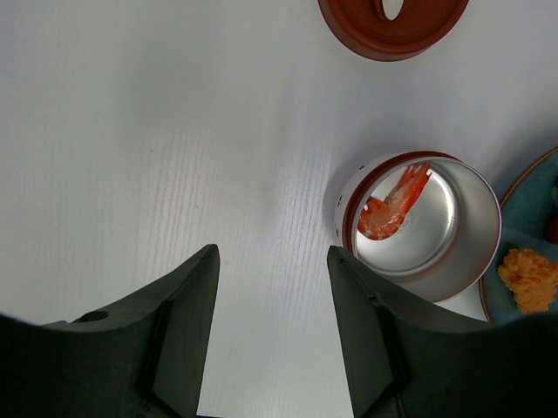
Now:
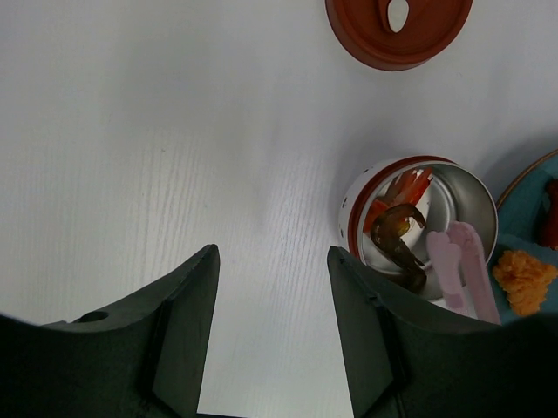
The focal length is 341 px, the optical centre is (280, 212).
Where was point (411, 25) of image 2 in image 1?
[408, 12]
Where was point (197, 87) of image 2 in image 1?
[185, 84]
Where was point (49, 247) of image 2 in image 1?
[41, 250]
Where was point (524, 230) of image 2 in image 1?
[532, 226]
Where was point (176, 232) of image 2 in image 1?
[168, 234]
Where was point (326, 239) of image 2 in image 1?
[322, 239]
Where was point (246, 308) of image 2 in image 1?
[241, 310]
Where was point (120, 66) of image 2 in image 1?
[106, 65]
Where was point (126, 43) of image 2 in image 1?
[111, 40]
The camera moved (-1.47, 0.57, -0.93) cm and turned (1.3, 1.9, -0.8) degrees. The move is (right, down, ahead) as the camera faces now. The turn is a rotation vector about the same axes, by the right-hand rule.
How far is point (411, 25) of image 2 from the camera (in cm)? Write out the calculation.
Same point in image 1: (408, 12)
Lens distortion: small
With the camera's turn undone = (408, 12) rotated by (-1.3, -1.9, 0.8) degrees = (396, 26)
Parallax in x = 396 - 411 = -15 px
Pixels from centre = 396 - 280 = 116 px
Depth = (focal length * move right - pixels from centre * move ahead) / parallax = (341 * (-1.47) - 116 * (-0.93)) / (-15) = (-501.27 - (-107.88)) / (-15) = -393.39 / (-15) = 26.2 cm
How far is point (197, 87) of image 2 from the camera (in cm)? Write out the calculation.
Same point in image 1: (185, 84)
Lens distortion: small
With the camera's turn undone = (185, 84) rotated by (-1.3, -1.9, 0.8) degrees = (175, 90)
Parallax in x = 175 - 197 = -22 px
Pixels from centre = 175 - 280 = -105 px
Depth = (focal length * move right - pixels from centre * move ahead) / parallax = (341 * (-1.47) - (-105) * (-0.93)) / (-22) = (-501.27 - 97.65) / (-22) = -598.92 / (-22) = 27.2 cm
